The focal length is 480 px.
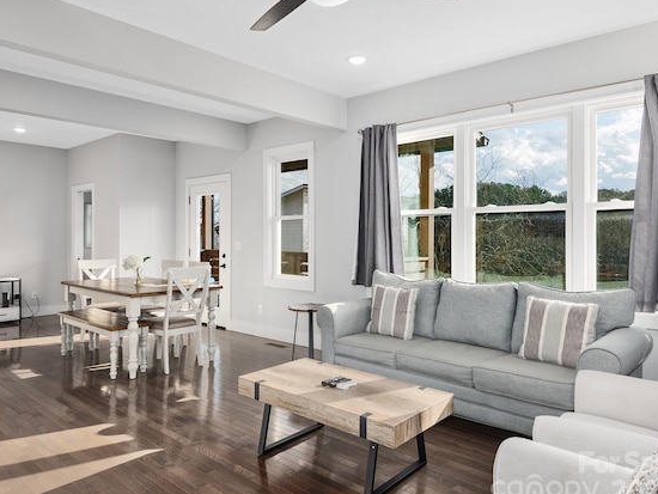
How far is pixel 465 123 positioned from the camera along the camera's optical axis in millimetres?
4439

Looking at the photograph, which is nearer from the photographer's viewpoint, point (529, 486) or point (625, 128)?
point (529, 486)

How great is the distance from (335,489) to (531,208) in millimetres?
2816

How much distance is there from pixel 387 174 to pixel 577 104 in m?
1.74

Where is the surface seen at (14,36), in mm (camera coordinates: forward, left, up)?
(2886, 1919, 1288)

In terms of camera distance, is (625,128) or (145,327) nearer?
(625,128)

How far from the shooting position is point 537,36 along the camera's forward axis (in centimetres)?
373

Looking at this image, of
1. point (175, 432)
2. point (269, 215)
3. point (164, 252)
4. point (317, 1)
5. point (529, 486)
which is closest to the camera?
point (529, 486)

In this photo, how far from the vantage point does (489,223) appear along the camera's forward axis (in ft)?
14.4

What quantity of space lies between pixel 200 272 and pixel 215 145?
6.87 ft

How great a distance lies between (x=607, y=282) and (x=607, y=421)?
1838 mm

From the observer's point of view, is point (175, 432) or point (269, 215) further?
point (269, 215)

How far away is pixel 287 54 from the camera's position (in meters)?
4.05

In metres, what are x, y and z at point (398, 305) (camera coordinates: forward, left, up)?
(4.09, -0.59, -0.49)

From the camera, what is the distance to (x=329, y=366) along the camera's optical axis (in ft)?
10.5

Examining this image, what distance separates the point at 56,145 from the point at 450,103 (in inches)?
259

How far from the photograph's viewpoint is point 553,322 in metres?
3.28

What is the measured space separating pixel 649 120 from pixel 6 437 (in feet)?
15.7

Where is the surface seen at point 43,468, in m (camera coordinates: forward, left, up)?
(2.71, 1.60, -1.24)

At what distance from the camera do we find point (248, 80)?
4304 mm

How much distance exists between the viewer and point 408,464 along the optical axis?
2817 millimetres

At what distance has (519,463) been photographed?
4.97 ft

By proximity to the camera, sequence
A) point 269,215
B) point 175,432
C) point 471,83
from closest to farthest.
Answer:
point 175,432 < point 471,83 < point 269,215
